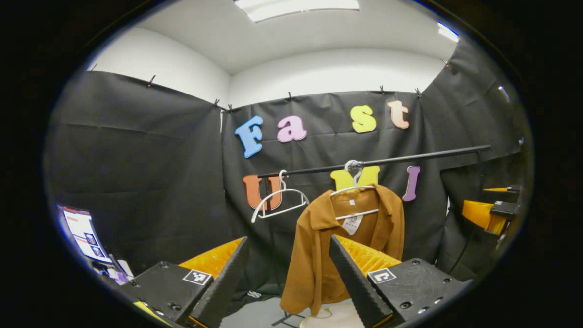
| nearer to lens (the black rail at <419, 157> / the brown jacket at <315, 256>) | the black rail |
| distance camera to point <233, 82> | 75.0 inches |
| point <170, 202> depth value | 26.5 inches |
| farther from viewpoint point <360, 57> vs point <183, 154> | point <360, 57> |
